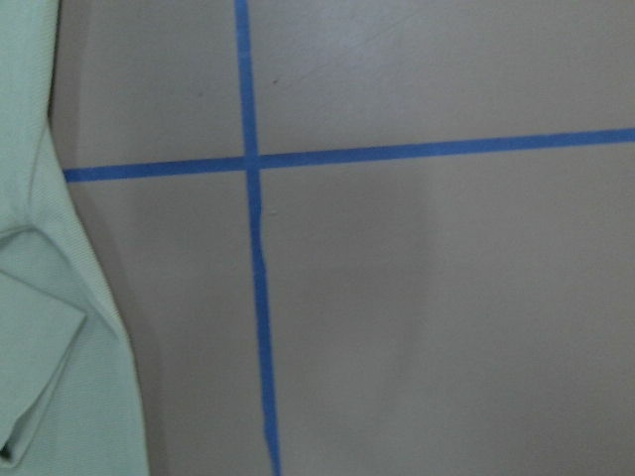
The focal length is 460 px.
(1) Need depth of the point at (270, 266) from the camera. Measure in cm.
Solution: 32.6 cm
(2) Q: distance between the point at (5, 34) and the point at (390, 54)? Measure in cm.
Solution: 28.0 cm
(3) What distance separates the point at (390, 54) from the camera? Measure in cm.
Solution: 33.1 cm
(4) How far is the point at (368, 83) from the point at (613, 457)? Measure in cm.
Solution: 31.6 cm
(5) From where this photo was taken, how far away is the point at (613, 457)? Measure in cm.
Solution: 32.1 cm
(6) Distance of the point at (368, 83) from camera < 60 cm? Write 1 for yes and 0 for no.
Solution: 1
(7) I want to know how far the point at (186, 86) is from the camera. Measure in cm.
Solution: 33.1 cm
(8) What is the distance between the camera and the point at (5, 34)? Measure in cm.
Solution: 33.1 cm
